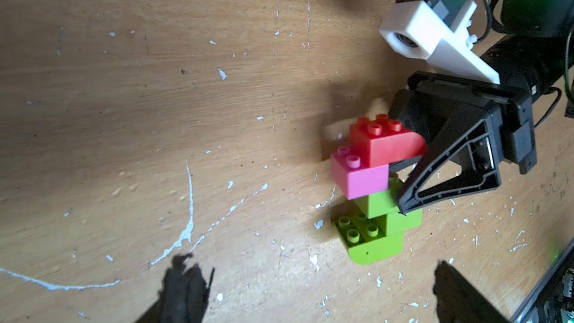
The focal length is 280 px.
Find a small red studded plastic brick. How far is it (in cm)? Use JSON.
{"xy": [381, 142], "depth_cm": 20.1}
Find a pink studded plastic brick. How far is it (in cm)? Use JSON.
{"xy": [359, 180], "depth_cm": 20.0}
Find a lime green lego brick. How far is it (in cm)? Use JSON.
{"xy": [376, 204], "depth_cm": 20.9}
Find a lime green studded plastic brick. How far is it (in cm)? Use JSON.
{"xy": [368, 244], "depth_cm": 21.7}
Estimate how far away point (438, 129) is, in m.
0.235
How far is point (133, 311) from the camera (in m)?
0.160
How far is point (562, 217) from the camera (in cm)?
49.5
